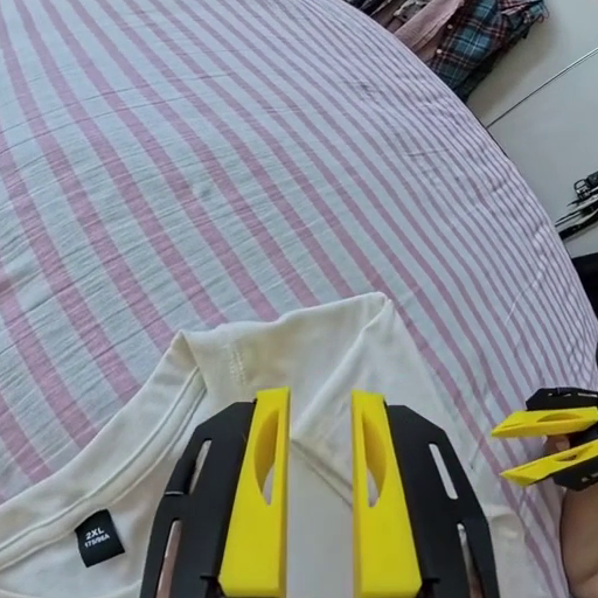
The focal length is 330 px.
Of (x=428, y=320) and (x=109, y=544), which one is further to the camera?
(x=428, y=320)

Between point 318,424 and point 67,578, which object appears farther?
point 318,424

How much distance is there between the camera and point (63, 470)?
0.175m

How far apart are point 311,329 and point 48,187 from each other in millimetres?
302

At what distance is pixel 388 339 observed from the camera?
343mm

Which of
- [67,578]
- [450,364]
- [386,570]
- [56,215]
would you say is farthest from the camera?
[450,364]

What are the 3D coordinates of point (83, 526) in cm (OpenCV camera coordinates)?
(-16.4, 15.3, 17.0)

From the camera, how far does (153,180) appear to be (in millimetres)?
324

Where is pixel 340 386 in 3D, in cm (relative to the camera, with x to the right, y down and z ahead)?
(4.0, 8.1, 30.4)

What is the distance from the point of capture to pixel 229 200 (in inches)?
14.06

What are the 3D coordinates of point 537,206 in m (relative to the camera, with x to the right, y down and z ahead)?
(0.662, -0.307, 0.796)

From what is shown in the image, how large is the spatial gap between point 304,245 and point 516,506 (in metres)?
0.489

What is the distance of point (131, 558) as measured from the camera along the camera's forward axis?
16.9cm

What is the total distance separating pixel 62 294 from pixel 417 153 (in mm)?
613

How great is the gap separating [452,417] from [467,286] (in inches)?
8.66

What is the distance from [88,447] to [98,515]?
0.184 ft

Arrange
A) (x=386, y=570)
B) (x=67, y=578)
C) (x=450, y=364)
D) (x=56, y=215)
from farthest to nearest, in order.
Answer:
1. (x=450, y=364)
2. (x=56, y=215)
3. (x=67, y=578)
4. (x=386, y=570)

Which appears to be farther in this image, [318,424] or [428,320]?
[428,320]

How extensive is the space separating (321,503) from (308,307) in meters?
0.196

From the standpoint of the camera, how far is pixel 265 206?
1.233 ft

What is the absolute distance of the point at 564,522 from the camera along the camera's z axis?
404 mm

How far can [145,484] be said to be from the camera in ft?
0.630

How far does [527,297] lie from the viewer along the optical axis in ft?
1.894
